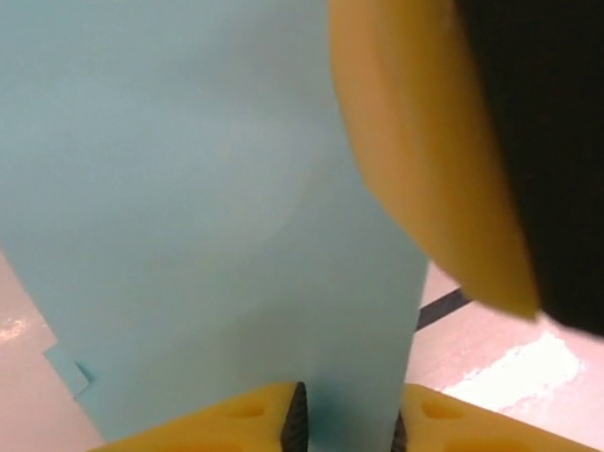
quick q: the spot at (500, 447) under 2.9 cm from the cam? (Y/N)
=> N
